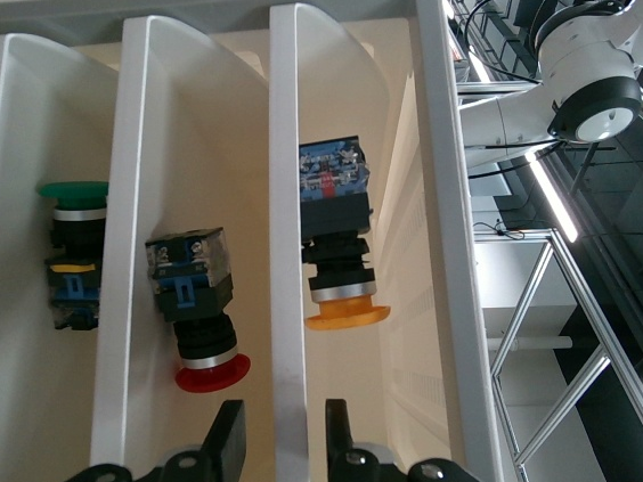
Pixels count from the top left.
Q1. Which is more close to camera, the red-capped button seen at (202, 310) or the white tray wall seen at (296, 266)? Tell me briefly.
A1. The white tray wall is closest.

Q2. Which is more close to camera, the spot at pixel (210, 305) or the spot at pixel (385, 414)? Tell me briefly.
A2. The spot at pixel (210, 305) is closest.

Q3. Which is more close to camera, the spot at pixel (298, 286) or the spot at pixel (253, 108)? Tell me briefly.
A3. The spot at pixel (298, 286) is closest.

